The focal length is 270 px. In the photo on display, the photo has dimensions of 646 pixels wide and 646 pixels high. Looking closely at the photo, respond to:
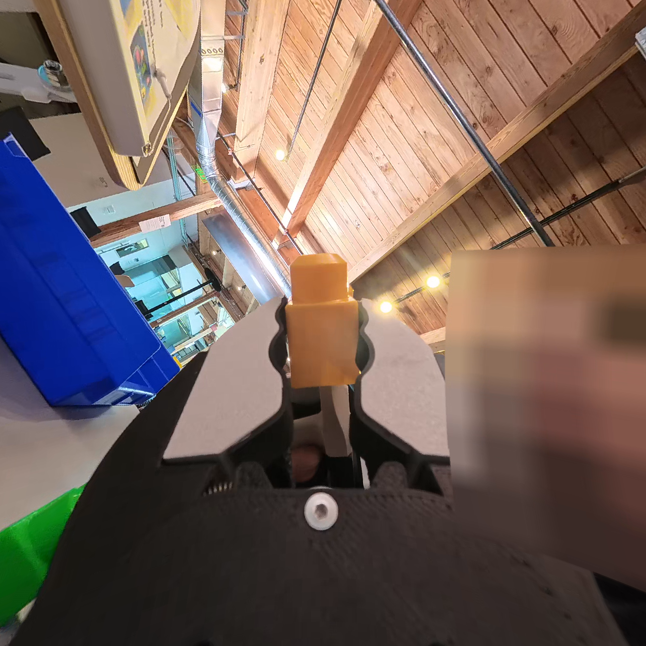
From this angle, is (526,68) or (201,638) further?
(526,68)

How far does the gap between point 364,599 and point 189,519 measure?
0.103 feet

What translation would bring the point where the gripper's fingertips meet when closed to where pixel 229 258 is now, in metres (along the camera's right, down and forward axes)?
(-1.572, -1.076, 4.404)

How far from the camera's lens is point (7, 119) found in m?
1.88

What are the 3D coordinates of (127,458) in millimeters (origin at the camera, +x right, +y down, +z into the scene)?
(-44, 30, 61)

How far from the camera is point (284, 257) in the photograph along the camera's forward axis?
15.387ft

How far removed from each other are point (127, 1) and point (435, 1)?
9.217 ft

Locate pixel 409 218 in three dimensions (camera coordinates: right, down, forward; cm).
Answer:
(79.5, -96.0, 249.7)

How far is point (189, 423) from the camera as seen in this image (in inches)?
2.70

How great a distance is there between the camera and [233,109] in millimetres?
3938

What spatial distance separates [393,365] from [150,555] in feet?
0.23

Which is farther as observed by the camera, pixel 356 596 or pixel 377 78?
pixel 377 78

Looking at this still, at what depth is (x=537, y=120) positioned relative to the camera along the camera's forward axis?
1562mm

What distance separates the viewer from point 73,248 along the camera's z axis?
0.28 metres

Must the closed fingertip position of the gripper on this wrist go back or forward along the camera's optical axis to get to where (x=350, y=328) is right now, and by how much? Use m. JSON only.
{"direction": "back", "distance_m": 0.026}

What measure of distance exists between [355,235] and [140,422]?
376.6 centimetres

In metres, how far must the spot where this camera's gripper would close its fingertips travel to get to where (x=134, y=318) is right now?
0.24

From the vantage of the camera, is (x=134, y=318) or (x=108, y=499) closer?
(x=108, y=499)

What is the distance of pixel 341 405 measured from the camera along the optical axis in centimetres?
15.3

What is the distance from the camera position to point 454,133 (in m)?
2.21

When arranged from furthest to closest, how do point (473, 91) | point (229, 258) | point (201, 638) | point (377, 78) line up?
1. point (229, 258)
2. point (377, 78)
3. point (473, 91)
4. point (201, 638)

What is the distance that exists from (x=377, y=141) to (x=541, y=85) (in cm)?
133.5

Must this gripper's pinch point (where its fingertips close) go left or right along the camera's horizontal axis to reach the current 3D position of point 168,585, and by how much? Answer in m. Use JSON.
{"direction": "left", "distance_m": 0.023}

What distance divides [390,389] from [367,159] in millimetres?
3369

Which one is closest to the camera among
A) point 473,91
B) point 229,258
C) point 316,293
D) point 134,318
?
point 316,293

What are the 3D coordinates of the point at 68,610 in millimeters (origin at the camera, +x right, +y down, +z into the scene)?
(-39, 44, 41)

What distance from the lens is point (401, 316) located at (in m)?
3.78
